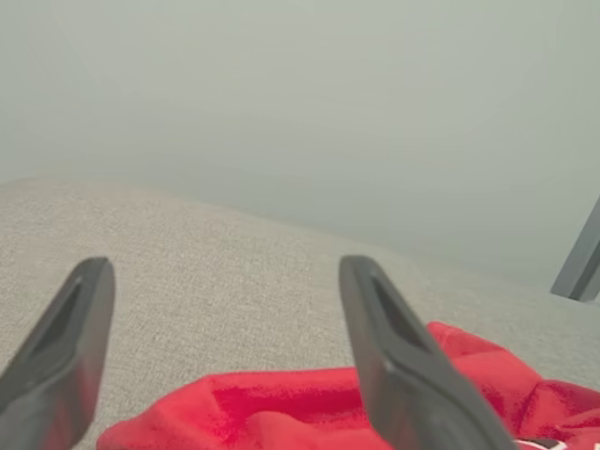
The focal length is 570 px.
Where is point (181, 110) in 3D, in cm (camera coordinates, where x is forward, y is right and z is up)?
(78.7, -16.6, 16.0)

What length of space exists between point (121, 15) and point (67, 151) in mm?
221

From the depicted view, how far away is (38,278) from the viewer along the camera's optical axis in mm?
347

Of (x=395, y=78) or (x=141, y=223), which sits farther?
(x=395, y=78)

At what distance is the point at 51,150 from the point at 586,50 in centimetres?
73.0

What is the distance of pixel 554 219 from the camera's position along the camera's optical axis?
0.792m

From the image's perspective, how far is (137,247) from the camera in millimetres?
410

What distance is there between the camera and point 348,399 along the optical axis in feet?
0.814

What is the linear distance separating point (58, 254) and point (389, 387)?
34.8 cm

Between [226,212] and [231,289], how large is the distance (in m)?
0.145

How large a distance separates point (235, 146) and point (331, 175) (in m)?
0.140

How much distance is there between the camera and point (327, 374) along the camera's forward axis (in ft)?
0.822

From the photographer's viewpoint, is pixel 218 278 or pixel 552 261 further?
pixel 552 261

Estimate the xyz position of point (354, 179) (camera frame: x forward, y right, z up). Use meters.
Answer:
(0.797, 0.073, 0.063)

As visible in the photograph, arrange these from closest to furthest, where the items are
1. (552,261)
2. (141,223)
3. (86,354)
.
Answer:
1. (86,354)
2. (141,223)
3. (552,261)

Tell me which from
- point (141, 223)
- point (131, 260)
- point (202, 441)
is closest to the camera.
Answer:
point (202, 441)

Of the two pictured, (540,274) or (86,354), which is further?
(540,274)

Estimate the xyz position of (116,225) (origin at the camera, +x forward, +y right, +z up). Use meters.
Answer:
(0.438, -0.145, -0.001)

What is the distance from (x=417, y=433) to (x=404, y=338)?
16 millimetres

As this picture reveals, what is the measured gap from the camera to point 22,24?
761 millimetres

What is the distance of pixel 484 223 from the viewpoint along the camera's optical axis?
0.802m

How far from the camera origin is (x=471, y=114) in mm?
748

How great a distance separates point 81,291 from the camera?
8.8cm
